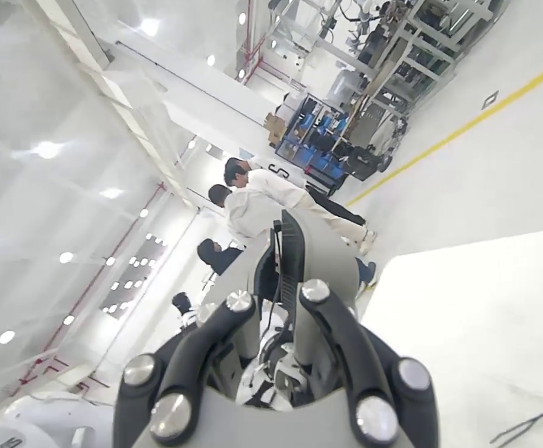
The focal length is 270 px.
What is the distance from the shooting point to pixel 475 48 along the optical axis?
2868mm

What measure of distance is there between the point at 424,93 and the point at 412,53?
529 millimetres

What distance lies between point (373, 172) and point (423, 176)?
1470 millimetres

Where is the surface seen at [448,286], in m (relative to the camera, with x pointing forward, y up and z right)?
(0.568, -0.135, 0.380)

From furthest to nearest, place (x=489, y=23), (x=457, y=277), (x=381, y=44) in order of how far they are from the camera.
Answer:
1. (x=381, y=44)
2. (x=489, y=23)
3. (x=457, y=277)

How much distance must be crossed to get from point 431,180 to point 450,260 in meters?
2.007

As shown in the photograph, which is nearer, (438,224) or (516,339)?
(516,339)

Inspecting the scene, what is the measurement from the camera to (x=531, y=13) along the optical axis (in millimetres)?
2187

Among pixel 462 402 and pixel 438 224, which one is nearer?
pixel 462 402

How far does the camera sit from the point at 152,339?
20.052ft

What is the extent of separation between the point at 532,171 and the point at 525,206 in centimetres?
22.0

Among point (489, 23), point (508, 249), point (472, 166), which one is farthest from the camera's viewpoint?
point (489, 23)

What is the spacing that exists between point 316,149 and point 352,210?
63.42 inches

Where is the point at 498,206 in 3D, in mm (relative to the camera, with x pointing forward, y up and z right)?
(1467, 98, 1256)

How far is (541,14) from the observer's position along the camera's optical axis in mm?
2039

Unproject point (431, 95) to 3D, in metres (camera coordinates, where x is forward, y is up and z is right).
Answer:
(3.420, 1.644, 2.045)

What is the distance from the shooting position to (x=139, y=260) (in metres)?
6.444

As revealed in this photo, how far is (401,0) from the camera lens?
3.229m

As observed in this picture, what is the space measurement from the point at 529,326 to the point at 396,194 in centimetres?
264.8

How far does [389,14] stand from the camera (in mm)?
3425

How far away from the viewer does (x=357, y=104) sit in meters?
3.962

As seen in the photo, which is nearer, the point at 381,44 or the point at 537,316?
the point at 537,316

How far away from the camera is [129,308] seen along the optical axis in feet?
20.433
